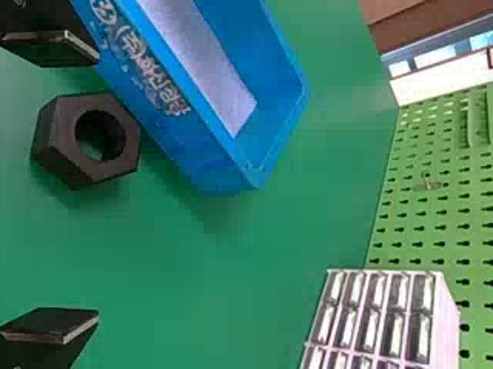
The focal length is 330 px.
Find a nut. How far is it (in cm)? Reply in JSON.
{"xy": [87, 136], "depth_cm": 36.0}
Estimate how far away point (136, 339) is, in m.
0.376
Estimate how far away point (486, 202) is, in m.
0.802
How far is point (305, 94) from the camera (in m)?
0.539
